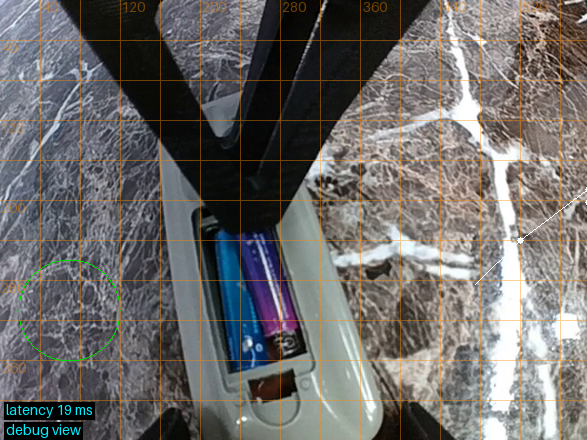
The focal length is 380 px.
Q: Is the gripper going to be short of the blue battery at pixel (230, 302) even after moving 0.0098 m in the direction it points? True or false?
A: true
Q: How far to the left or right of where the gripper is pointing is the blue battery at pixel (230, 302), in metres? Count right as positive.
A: -0.017
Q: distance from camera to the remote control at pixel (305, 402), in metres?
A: 0.085
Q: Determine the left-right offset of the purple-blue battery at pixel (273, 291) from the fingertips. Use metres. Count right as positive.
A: -0.005
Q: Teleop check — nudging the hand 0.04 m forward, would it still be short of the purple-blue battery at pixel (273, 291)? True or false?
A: false
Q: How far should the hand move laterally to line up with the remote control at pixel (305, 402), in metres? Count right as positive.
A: 0.003
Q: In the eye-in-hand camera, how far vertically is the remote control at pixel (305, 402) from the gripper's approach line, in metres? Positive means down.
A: -0.013
